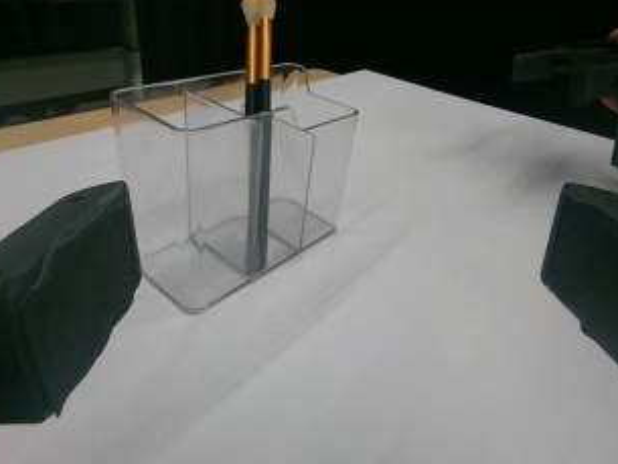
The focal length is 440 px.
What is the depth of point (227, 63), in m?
2.642
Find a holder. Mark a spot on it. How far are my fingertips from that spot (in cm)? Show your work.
Where the fingertips would meet: at (329, 202), depth ≈ 10.8 cm
Holder: at (234, 175), depth ≈ 20.4 cm
Ahead = object depth - fingertip depth = 20.4 - 10.8 = 9.6 cm
Right of the fingertips ≈ -4.0 cm
Down from the fingertips ≈ -1.7 cm
Total distance = √(ahead² + right² + down²) = √(9.6² + (-4.0)² + (-1.7)²) = 10.5 cm
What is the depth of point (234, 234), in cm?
22.3
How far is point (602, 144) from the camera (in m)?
0.530
